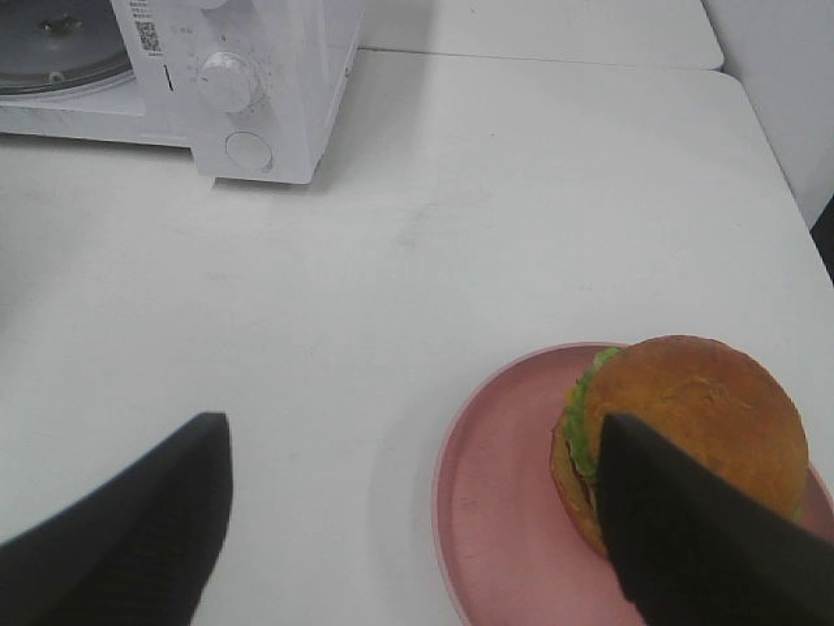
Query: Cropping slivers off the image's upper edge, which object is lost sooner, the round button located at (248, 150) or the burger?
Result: The round button
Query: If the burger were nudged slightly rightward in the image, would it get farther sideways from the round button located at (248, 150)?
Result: Yes
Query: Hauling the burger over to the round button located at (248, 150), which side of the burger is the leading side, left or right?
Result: Left
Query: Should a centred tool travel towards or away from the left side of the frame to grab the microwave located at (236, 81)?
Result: Towards
